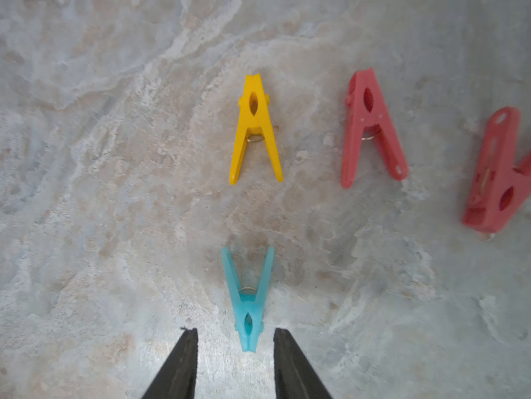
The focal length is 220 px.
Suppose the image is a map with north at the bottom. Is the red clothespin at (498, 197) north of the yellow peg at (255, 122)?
Yes.
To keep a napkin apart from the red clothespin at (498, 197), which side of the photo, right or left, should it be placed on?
Left.
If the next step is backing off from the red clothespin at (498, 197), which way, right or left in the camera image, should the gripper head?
Left.
